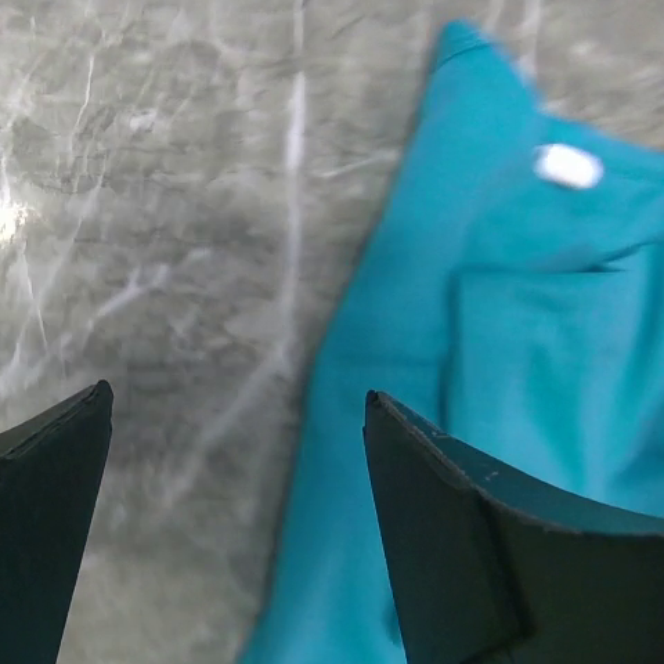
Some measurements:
Which way should the end effector shift to line up with the teal t-shirt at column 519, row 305, left or right? Answer in JSON.
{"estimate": "right"}
